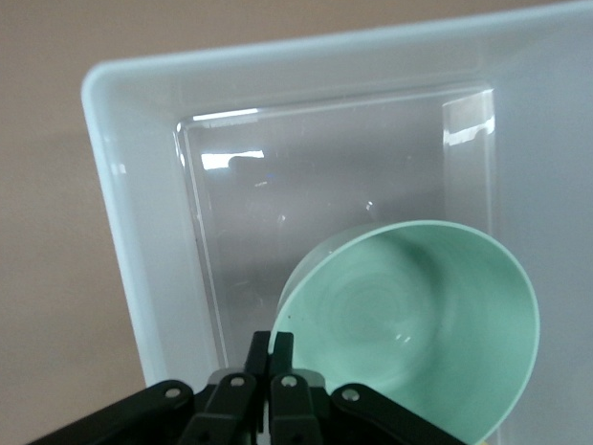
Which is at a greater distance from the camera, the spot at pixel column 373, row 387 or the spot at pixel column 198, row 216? The spot at pixel column 198, row 216
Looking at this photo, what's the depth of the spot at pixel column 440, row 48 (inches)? About 7.2 inches
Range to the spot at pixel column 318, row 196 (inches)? About 10.5 inches
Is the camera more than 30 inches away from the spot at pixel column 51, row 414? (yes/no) No
